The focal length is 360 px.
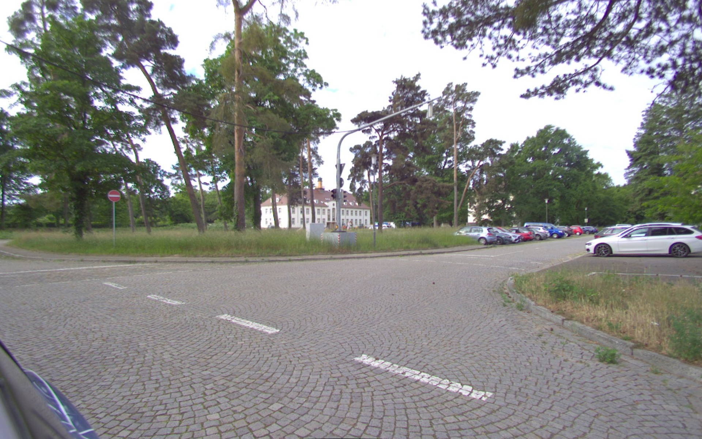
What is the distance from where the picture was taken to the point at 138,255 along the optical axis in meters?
18.3

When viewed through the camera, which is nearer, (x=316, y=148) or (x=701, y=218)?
(x=701, y=218)

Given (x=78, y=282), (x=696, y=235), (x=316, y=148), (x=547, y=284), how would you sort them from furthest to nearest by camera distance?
(x=316, y=148)
(x=696, y=235)
(x=78, y=282)
(x=547, y=284)

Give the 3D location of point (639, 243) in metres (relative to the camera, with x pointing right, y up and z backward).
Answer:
(13.57, -1.11, -16.85)

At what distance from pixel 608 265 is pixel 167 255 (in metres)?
19.5

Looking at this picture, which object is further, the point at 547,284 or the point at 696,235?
the point at 696,235

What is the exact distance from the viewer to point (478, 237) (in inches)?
1140

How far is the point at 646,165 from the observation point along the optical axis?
71483 mm

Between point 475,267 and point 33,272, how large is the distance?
52.4ft

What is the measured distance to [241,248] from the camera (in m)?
18.7

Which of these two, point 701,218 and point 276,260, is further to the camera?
point 701,218

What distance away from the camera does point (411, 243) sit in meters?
22.7

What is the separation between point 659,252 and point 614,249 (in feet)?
5.33

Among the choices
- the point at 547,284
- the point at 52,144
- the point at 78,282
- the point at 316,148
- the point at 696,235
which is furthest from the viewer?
the point at 316,148

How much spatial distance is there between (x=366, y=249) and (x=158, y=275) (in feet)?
36.8

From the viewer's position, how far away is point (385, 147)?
34.6 m

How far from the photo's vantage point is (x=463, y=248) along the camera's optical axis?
25.2m

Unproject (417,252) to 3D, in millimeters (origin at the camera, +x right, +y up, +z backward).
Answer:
(4274, -1987, -21688)

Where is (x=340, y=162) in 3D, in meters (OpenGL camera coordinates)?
(-0.29, 3.07, -20.62)

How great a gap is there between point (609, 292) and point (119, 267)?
16.2 metres

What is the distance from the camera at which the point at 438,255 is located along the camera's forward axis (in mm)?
20952

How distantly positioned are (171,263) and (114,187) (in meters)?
8.99

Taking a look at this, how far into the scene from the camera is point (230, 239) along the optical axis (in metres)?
19.3
